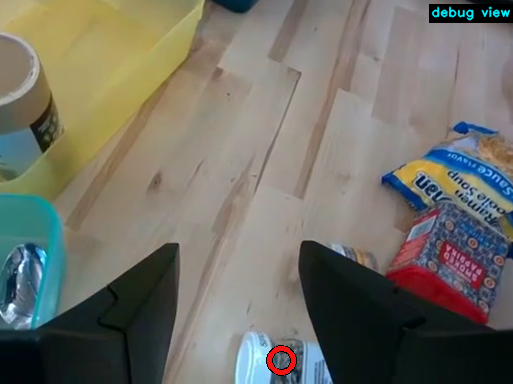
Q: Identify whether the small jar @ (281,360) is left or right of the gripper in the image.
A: right
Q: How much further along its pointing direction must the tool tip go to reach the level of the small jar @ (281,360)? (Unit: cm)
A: 7.3
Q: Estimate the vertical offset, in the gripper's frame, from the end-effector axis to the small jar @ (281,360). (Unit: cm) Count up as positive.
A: -11.8
